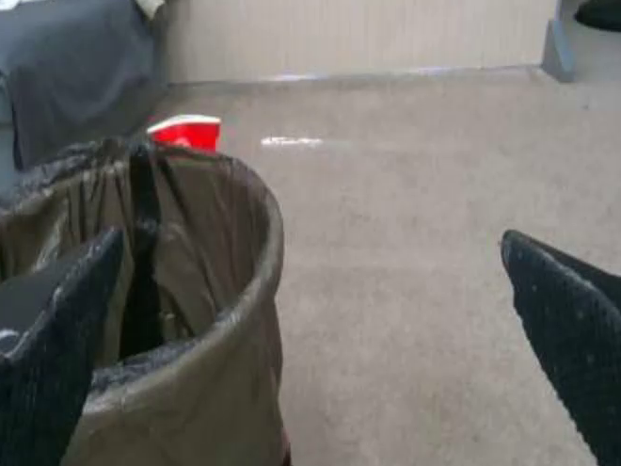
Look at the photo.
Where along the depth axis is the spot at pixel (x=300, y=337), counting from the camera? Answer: around 627 millimetres
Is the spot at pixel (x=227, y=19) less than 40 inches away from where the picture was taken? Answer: no
